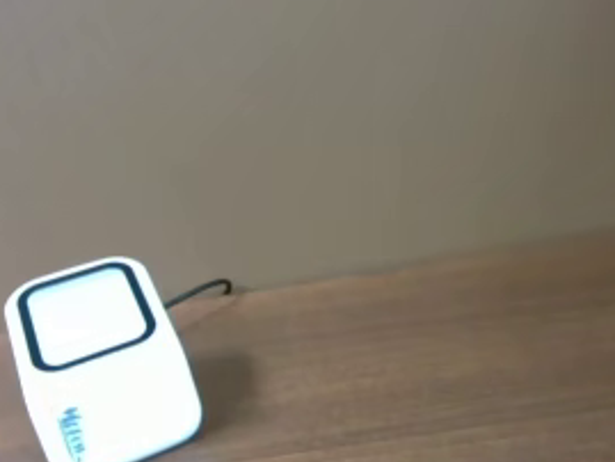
As the crow flies, the scanner located at (99, 367) to the beige wall located at (371, 40) is 0.313 m.
Out of the beige wall located at (371, 40) and the scanner located at (99, 367), closest to the camera is the scanner.
The surface at (556, 328) has a depth from the camera of 0.495 m.
In camera coordinates, the surface at (124, 369) has a depth of 0.448 m.
From where the picture was taken, the surface at (421, 170) is about 0.616 m away.
In camera coordinates, the surface at (346, 225) has a depth of 0.637 m.
The distance from the camera to the surface at (577, 229) comes out to 0.633 m.
